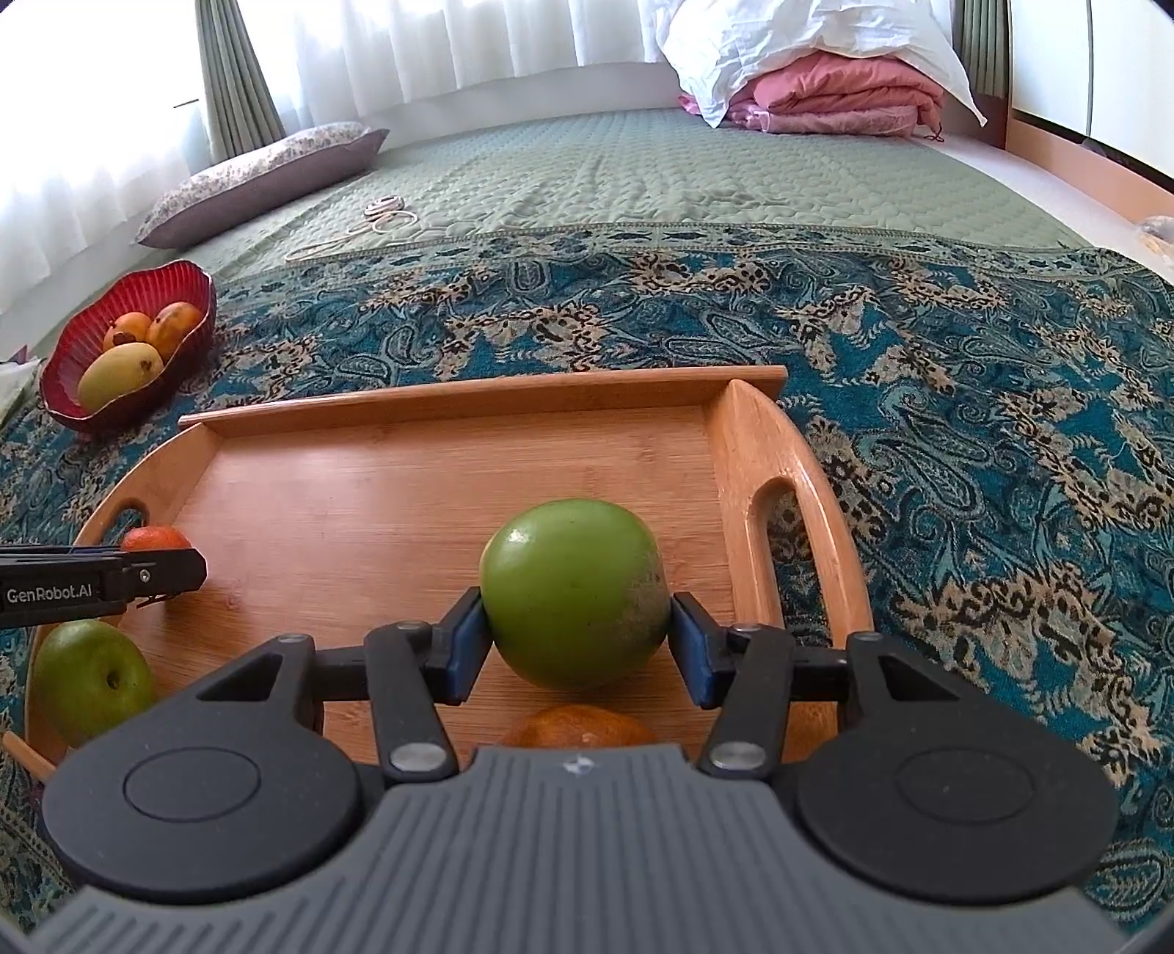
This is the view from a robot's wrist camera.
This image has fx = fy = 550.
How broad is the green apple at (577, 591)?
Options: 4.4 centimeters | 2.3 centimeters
4.4 centimeters
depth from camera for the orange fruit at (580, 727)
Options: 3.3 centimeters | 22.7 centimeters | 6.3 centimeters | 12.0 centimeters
12.0 centimeters
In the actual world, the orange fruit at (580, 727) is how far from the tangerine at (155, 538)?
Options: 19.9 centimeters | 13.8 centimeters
19.9 centimeters
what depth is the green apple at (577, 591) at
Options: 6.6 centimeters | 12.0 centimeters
12.0 centimeters
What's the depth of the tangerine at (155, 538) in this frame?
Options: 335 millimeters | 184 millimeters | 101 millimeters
184 millimeters
